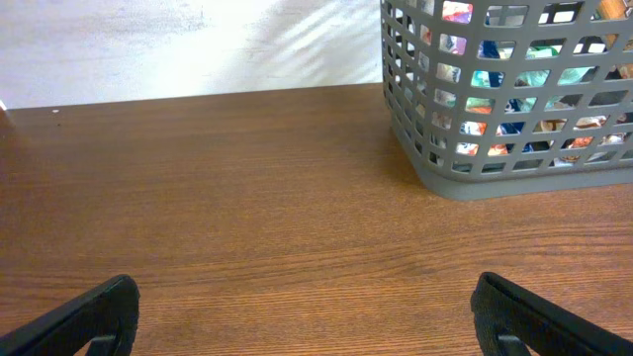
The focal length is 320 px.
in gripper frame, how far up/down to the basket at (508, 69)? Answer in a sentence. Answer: Shift 4.1 centimeters up.
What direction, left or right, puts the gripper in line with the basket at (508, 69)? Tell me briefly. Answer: Hmm, right.
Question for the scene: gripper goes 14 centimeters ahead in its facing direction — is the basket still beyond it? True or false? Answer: True.
